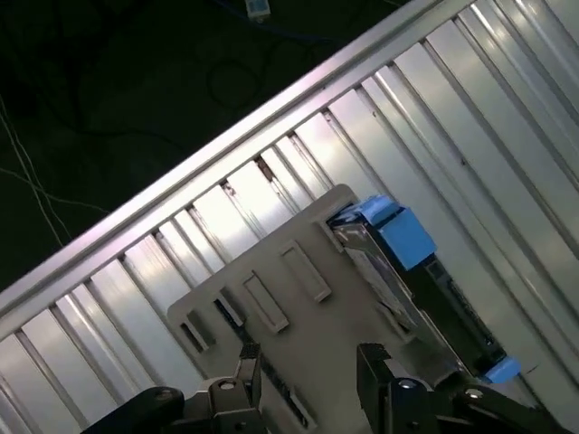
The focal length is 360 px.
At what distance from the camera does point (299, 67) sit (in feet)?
3.786

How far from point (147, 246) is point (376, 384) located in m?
0.277

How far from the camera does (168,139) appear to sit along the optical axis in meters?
1.143

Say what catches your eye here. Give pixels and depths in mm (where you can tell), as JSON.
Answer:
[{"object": "fixture", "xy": [271, 289], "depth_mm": 329}, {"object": "disk", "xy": [371, 262]}]

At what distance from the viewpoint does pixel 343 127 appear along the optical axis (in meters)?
0.345

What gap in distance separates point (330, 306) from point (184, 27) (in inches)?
44.85

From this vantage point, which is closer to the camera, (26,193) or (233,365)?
(233,365)

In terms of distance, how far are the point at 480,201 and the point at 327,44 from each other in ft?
3.232

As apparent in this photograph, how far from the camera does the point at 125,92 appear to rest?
1142mm

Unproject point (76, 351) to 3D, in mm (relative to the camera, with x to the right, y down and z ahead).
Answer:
(-198, 123, 334)

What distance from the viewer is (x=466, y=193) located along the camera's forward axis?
345mm

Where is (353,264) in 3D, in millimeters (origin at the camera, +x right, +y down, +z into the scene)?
(61, 40, 330)

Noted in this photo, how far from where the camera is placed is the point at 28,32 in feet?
3.743

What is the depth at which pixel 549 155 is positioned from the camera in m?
0.345

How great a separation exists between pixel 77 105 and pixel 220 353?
44.55 inches

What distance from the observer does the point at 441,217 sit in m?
0.343

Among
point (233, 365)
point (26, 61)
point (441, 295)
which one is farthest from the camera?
point (26, 61)

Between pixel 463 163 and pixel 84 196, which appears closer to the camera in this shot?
pixel 463 163
